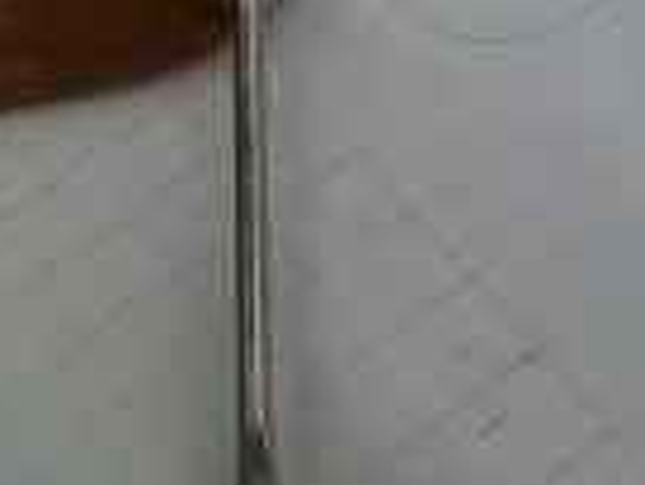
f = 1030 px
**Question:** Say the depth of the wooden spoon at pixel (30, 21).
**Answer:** 24.0 cm

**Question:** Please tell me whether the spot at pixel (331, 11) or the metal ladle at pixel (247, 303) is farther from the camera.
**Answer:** The spot at pixel (331, 11)

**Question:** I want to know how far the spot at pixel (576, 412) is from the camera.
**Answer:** 19.6 cm

